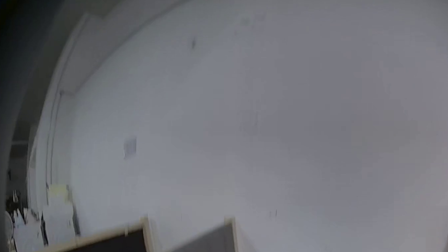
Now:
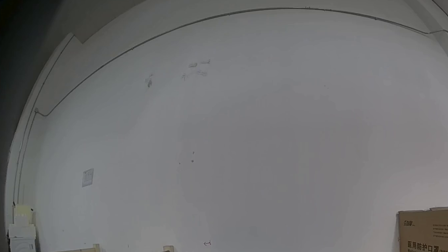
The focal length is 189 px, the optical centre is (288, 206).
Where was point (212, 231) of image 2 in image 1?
[281, 206]
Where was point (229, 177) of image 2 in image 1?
[299, 151]
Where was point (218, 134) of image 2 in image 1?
[284, 106]
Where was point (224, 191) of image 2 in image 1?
[294, 165]
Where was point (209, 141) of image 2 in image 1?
[275, 112]
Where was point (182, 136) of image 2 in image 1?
[244, 108]
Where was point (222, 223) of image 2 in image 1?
[291, 198]
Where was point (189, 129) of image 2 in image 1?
[250, 100]
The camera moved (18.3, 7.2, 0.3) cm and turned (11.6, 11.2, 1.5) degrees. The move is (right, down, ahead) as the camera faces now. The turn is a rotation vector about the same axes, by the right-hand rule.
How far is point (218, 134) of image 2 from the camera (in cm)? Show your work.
Match in image 1: (284, 106)
Lens distortion: too large to triangulate
Estimated depth ~ 101.6 cm
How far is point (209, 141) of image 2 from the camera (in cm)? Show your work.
Match in image 1: (275, 112)
Lens distortion: too large to triangulate
Estimated depth ~ 101.0 cm
